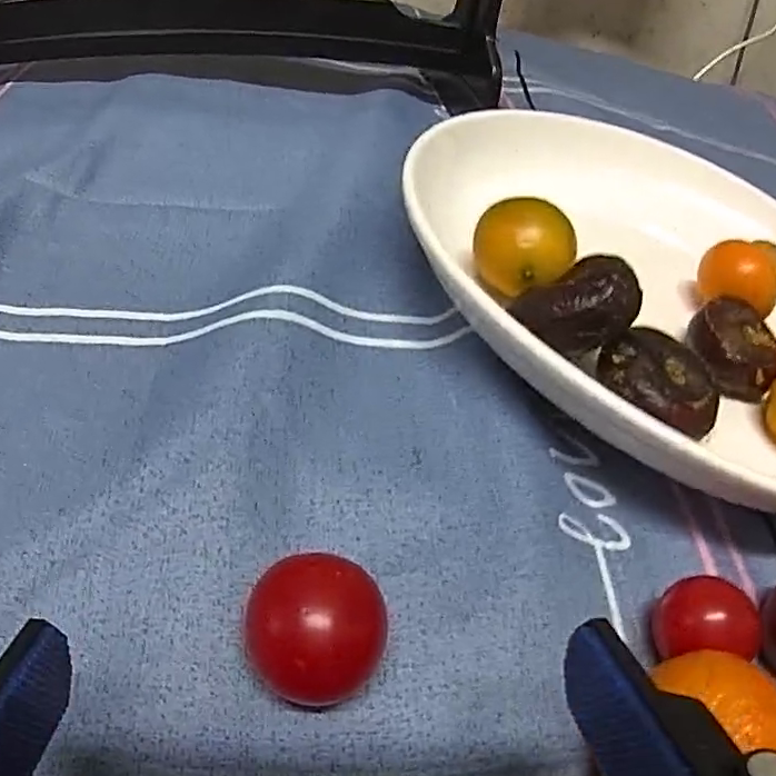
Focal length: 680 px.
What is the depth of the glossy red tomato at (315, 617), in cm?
14.2
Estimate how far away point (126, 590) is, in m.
0.15
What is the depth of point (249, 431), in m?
0.19
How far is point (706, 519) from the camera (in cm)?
18.9
